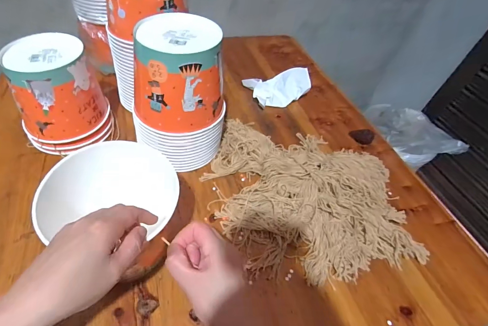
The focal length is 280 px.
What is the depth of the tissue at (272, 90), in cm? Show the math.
Endpoints: (242, 85), (307, 69)
Actual size: about 16.4 cm
Apparent size = sqrt((307 - 242)^2 + (85 - 69)^2) = 67 px
Depth = focal length * actual size / apparent size = 280 * 16.4 / 67 = 68.5 cm
